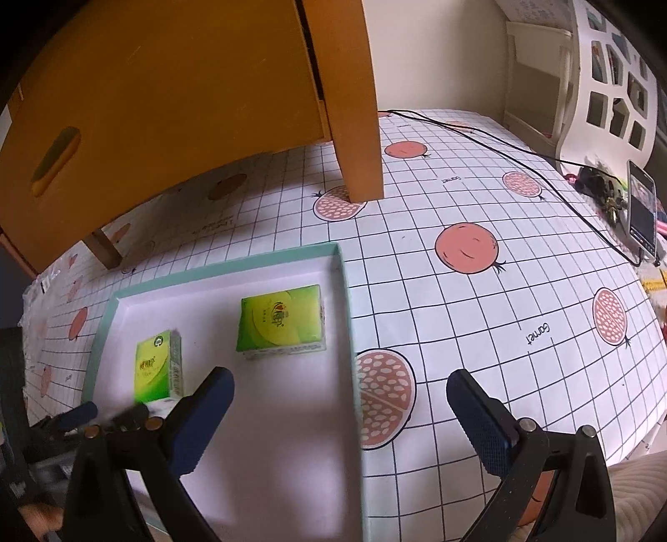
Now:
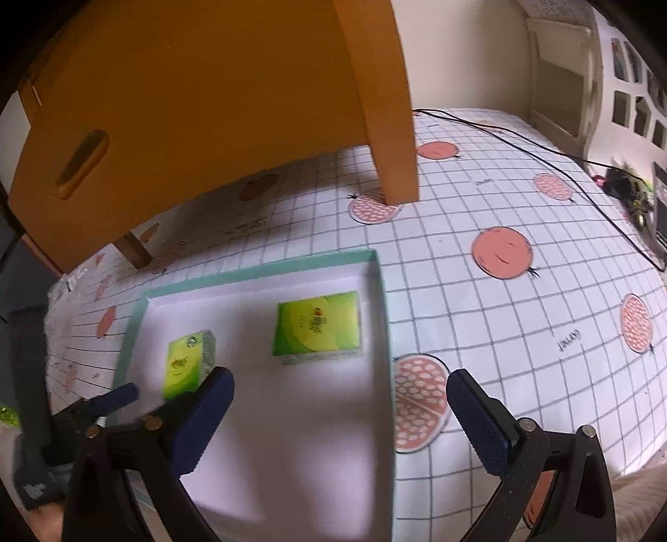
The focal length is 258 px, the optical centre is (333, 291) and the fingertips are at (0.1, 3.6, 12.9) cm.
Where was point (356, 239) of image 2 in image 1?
[319, 235]
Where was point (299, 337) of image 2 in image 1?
[262, 331]
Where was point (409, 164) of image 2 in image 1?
[373, 162]
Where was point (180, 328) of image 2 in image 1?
[148, 327]
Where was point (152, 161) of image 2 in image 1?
[122, 158]
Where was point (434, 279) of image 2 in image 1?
[396, 274]
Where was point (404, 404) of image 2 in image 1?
[365, 400]
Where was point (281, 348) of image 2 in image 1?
[245, 343]
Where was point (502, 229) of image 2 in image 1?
[468, 225]
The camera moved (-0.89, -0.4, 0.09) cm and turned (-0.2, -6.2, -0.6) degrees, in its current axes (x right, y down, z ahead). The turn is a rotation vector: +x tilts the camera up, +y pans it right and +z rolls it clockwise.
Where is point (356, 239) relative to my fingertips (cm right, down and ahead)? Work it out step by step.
In image 1: (319, 235)
Lens distortion: small
Without the rotation = (319, 235) rotated by (0.2, 6.2, 0.6) degrees = (348, 234)
Disparity in x = 348 - 356 = -8 px, too small to triangulate
Estimated depth ≈ 26.2 cm
Right of the camera = (x - centre x) · depth / focal length = (356 - 333) · 26.2 / 258 = 2.3 cm
Down from the camera = (y - centre y) · depth / focal length = (239 - 291) · 26.2 / 258 = -5.3 cm
From the fingertips = (right, down, depth) - fingertips = (2.3, -5.3, 26.2) - (0.1, 3.6, 12.9) = (2.2, -8.9, 13.3) cm
If I closed now, would that point be between the fingertips? no
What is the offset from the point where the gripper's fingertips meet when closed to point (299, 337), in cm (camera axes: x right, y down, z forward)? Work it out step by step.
In image 1: (262, 331)
Lens distortion: small
Without the rotation = (262, 331) rotated by (0.2, 6.2, 0.6) degrees = (291, 329)
Disparity in x = 291 - 299 = -8 px, too small to triangulate
Estimated depth ≈ 20.3 cm
Right of the camera = (x - centre x) · depth / focal length = (299 - 333) · 20.3 / 258 = -2.7 cm
Down from the camera = (y - centre y) · depth / focal length = (337 - 291) · 20.3 / 258 = 3.6 cm
From the fingertips = (right, down, depth) - fingertips = (-2.7, 3.6, 20.3) - (0.1, 3.6, 12.9) = (-2.8, 0.0, 7.4) cm
If I closed now, would that point be between the fingertips? no
